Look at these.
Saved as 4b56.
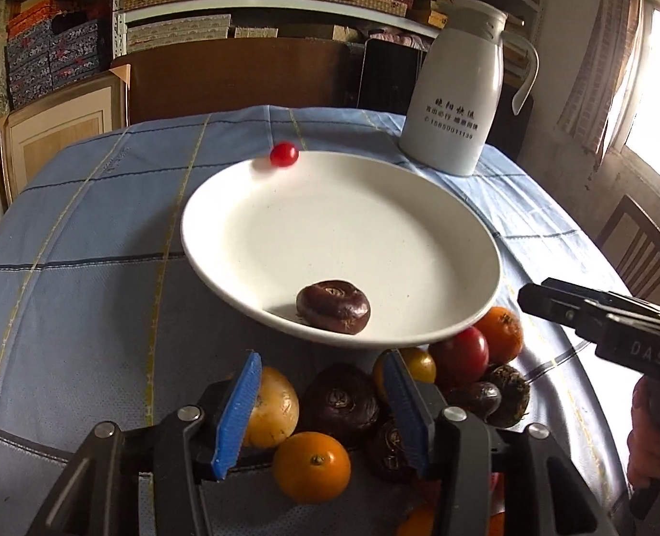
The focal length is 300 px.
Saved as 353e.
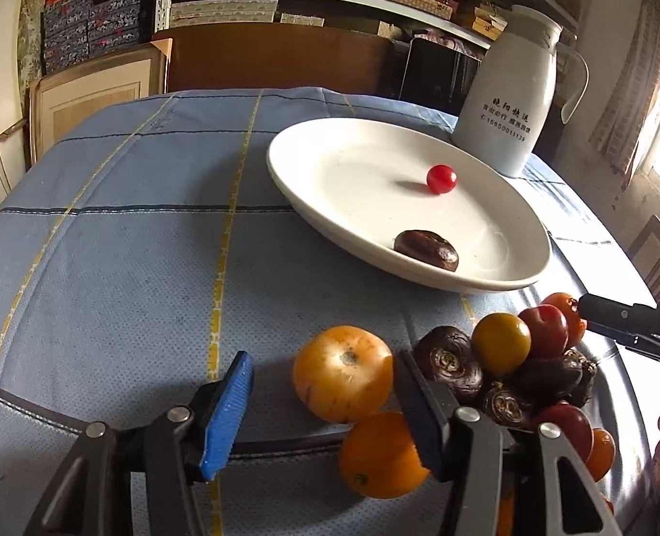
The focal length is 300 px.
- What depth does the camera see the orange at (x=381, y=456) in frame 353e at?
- I'd say 8.6 cm.
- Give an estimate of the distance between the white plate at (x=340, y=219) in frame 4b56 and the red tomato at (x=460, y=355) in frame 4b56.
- 16.9 cm
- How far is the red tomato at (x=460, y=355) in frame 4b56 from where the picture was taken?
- Roughly 15.4 cm.
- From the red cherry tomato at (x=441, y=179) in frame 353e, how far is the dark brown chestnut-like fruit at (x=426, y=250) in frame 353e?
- Roughly 13.1 cm in a straight line.
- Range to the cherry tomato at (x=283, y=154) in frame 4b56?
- 28.4 cm.
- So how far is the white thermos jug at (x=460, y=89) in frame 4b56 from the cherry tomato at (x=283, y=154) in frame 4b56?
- My estimate is 27.9 cm.
